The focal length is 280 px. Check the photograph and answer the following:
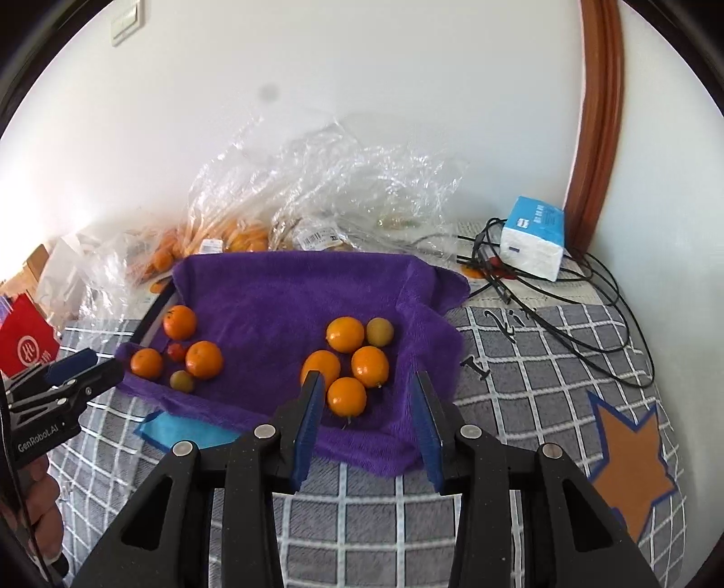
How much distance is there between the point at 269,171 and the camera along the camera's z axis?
0.362 meters

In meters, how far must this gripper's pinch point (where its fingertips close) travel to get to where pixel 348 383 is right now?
0.086

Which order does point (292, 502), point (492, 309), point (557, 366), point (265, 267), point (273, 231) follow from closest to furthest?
point (292, 502)
point (557, 366)
point (492, 309)
point (265, 267)
point (273, 231)

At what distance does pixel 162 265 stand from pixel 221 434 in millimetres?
345

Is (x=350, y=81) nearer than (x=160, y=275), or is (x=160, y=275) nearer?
(x=350, y=81)

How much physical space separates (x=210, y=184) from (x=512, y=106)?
0.493 metres

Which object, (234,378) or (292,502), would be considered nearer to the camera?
(292,502)

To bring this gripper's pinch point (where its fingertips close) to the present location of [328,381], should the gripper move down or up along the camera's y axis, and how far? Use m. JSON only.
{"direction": "down", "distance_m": 0.023}

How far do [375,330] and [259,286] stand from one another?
175 mm

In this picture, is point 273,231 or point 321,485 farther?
point 273,231

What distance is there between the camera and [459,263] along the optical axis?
13.95 inches

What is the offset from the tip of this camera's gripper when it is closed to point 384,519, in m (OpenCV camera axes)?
(0.011, 0.116, 0.030)

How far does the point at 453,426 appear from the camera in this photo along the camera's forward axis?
8.0cm

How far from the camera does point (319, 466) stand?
19.2 centimetres

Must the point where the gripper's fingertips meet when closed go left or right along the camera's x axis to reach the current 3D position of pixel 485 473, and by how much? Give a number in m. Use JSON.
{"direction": "right", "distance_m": 0.029}

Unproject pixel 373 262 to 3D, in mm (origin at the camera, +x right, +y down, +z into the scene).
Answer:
(6, -51, 312)

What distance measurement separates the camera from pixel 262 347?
0.269 meters

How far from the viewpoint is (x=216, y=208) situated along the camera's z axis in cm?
38.1

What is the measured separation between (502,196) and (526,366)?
1.047 ft

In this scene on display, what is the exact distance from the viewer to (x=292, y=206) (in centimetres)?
37.4

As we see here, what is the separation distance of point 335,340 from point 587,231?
1.629 feet

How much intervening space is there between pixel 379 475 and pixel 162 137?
0.590m

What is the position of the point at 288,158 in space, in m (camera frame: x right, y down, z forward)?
(-0.115, -0.219, 0.356)

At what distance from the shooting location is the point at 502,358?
0.243 m

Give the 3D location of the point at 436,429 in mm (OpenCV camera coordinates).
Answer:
(21, 37, 78)

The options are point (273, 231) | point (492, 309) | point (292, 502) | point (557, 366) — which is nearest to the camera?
point (292, 502)

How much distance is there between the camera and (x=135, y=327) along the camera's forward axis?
0.295 m
